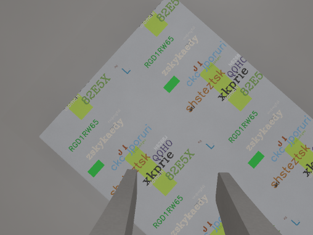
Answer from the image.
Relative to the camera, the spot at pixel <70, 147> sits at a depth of 21.7 centimeters.
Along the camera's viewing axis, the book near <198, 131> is 21.9 centimeters out.
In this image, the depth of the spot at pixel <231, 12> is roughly 24.4 centimeters.
